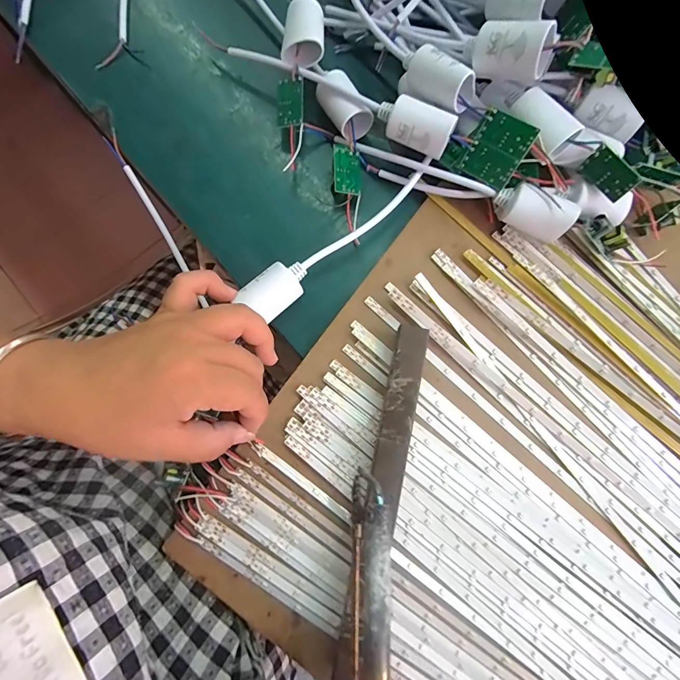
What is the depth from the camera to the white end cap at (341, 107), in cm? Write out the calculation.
Opposite edges: (322, 75), (365, 135)
Physical size across the line of sight ≈ 5.6 cm
Size in pixels = √((365 − 322)² + (135 − 75)²) = 74 px
Focal length ≈ 370 px
Distance from the camera = focal length × physical size ÷ size in pixels = 370 × 5.6 ÷ 74 = 28.0 cm
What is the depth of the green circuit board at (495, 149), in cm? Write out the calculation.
Opposite edges: (513, 116), (477, 179)
Physical size across the line of sight ≈ 5.0 cm
Size in pixels = √((513 − 477)² + (179 − 116)²) = 73 px
Distance from the camera = focal length × physical size ÷ size in pixels = 370 × 5.0 ÷ 73 = 25.3 cm
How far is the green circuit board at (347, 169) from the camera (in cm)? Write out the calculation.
Opposite edges: (347, 146), (345, 195)
Physical size across the line of sight ≈ 3.7 cm
Size in pixels = √((347 − 345)² + (195 − 146)²) = 49 px
Distance from the camera = focal length × physical size ÷ size in pixels = 370 × 3.7 ÷ 49 = 27.9 cm
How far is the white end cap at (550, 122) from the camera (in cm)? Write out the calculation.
Opposite edges: (521, 94), (566, 143)
Physical size across the line of sight ≈ 4.4 cm
Size in pixels = √((566 − 521)² + (143 − 94)²) = 67 px
Distance from the camera = focal length × physical size ÷ size in pixels = 370 × 4.4 ÷ 67 = 24.3 cm
